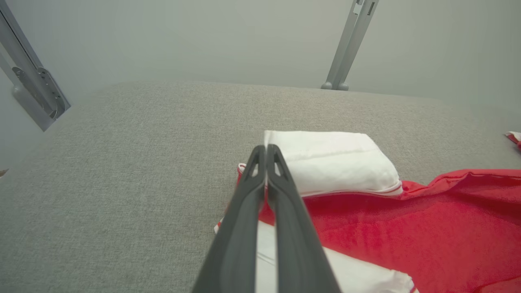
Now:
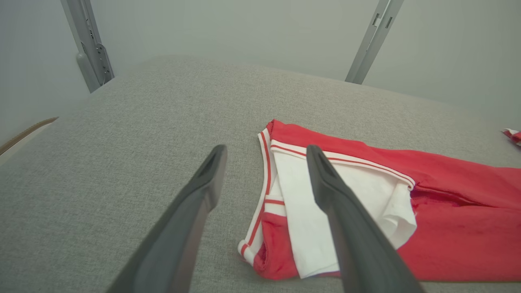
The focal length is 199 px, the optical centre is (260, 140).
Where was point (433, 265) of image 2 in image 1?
out of view
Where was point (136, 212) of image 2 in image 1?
out of view
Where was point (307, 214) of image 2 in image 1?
out of view
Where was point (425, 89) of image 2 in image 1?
[414, 77]
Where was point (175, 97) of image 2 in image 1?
[109, 168]
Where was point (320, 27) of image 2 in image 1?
[294, 22]
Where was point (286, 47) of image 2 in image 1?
[258, 48]
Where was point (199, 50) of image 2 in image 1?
[158, 61]
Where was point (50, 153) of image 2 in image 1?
out of view
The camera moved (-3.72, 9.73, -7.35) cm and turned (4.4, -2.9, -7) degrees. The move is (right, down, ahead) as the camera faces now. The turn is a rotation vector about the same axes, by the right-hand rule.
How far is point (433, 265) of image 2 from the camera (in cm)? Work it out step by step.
Match in image 1: out of view, so can't triangulate
Estimated depth ~ 17.4 cm
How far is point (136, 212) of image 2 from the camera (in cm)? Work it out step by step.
Match in image 1: out of view, so can't triangulate
Estimated depth ~ 17.7 cm
